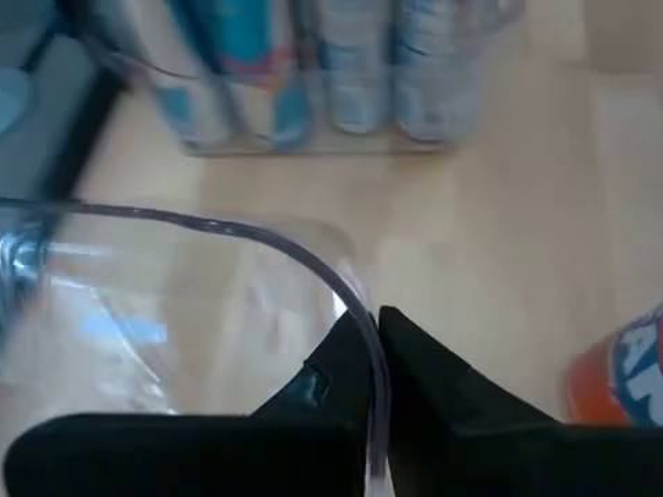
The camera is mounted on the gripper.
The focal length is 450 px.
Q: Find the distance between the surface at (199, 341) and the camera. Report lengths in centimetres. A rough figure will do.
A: 28
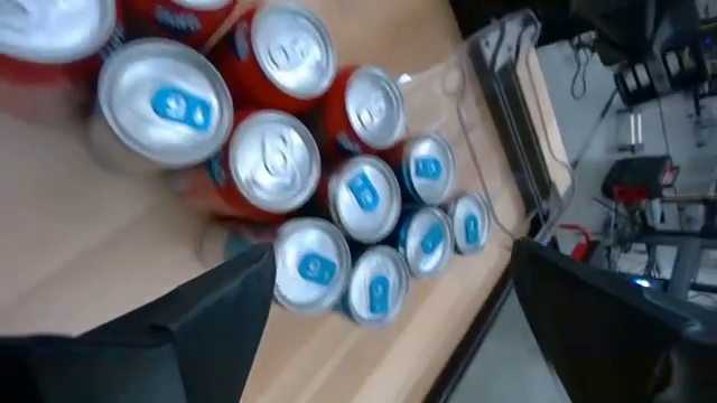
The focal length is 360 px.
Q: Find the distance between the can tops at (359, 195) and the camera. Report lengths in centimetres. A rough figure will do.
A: 23
